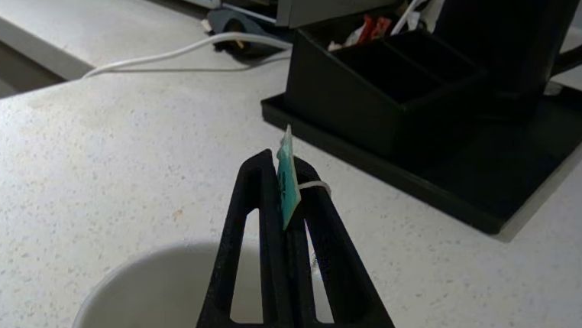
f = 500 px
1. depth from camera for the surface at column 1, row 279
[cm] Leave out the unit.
27.1
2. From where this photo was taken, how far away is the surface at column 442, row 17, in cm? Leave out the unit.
55.7
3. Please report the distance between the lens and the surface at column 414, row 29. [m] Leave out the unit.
0.514
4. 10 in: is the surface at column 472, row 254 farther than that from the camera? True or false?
True
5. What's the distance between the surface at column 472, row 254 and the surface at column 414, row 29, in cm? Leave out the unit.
24.8
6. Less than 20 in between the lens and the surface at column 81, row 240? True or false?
True
